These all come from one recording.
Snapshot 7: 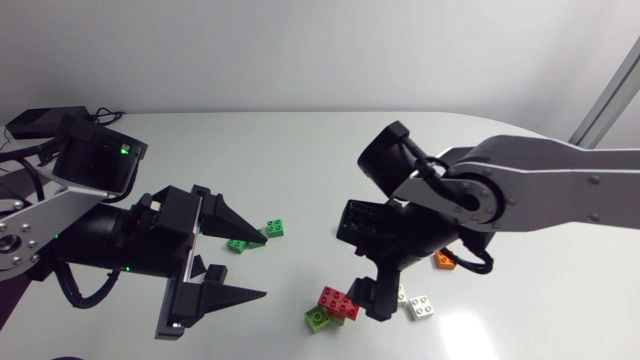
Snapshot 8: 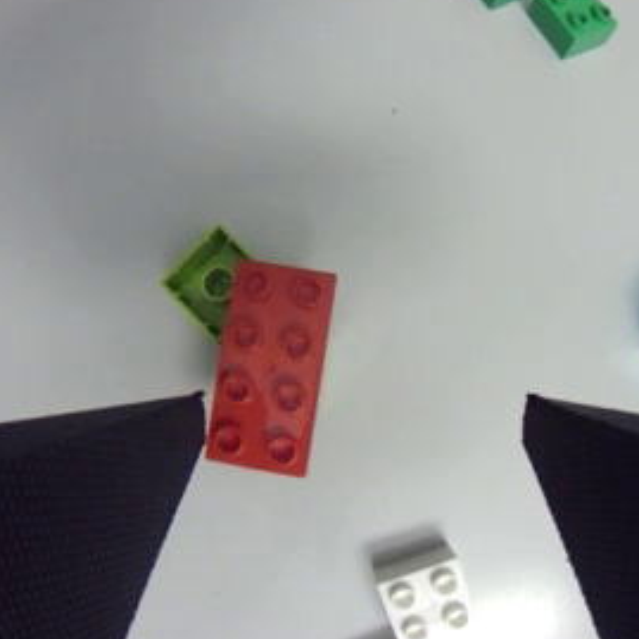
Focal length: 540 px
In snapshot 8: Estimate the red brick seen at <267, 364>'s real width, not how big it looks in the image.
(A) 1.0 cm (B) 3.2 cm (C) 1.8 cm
(B)
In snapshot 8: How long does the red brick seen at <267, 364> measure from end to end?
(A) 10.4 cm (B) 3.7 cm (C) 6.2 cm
(C)
